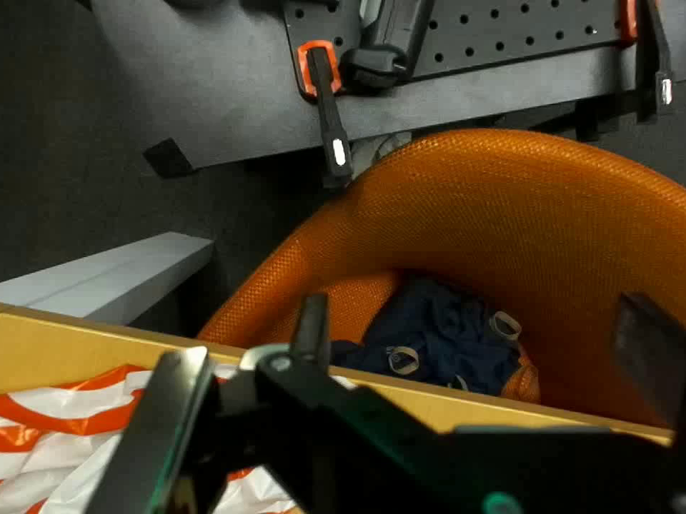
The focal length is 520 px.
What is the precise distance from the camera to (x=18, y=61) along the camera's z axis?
1.143m

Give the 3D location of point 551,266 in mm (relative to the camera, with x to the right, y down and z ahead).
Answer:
(224, 10, 549)

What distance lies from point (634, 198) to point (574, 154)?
0.072 m

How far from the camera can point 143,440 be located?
0.292 feet

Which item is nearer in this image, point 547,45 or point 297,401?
point 297,401

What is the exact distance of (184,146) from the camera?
1.457 ft

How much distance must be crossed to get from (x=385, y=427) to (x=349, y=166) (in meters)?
0.313

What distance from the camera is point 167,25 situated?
43.2 cm

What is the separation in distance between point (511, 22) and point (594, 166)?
0.456 feet

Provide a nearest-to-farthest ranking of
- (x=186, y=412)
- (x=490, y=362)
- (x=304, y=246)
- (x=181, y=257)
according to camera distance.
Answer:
(x=186, y=412), (x=304, y=246), (x=490, y=362), (x=181, y=257)

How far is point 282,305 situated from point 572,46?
1.285ft

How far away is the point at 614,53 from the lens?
0.441m

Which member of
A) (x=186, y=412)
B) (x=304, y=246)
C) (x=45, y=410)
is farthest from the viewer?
(x=304, y=246)

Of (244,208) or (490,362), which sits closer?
(490,362)

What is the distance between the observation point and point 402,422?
88 mm

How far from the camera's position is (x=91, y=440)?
428 millimetres

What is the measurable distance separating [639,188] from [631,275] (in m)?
0.103

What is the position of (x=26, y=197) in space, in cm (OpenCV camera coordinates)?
(-66.9, -12.7, 117.1)

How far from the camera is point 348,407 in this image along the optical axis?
0.304 ft

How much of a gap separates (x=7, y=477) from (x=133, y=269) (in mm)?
379

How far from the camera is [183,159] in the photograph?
43.6cm

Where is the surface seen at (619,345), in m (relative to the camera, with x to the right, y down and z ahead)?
(0.082, 0.026, 0.150)

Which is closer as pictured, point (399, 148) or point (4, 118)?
point (399, 148)
